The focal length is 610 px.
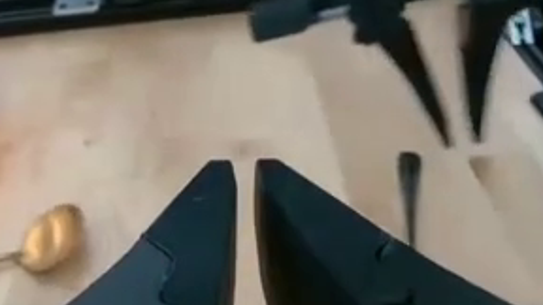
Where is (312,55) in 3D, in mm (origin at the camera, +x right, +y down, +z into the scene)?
(37, -93, 587)

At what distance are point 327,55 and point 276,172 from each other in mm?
499

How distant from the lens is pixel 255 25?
0.311 metres

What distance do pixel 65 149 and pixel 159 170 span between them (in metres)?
0.089

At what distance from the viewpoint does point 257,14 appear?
0.309 metres

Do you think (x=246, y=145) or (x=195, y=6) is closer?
(x=246, y=145)

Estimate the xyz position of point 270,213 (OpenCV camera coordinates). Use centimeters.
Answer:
(0.0, 0.9, 9.2)

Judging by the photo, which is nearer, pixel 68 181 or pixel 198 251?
pixel 198 251

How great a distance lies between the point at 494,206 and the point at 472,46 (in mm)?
171

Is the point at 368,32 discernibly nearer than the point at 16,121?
Yes

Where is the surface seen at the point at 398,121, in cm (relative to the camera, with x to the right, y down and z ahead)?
(10.0, -2.6, 51.2)

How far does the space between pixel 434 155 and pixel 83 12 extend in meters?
0.381

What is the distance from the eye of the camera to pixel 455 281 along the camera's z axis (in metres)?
0.069

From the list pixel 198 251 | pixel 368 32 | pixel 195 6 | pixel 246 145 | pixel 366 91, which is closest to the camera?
pixel 198 251

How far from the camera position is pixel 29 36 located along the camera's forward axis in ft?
2.059

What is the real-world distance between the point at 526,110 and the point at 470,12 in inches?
9.96

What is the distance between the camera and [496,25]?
298mm

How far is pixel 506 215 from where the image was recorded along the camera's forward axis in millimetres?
439

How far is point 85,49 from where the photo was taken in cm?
60.5

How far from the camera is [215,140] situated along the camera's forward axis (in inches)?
19.74

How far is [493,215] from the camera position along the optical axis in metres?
0.439

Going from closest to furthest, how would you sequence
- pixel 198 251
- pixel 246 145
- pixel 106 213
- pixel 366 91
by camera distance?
pixel 198 251
pixel 106 213
pixel 246 145
pixel 366 91

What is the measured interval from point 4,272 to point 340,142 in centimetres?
26.8
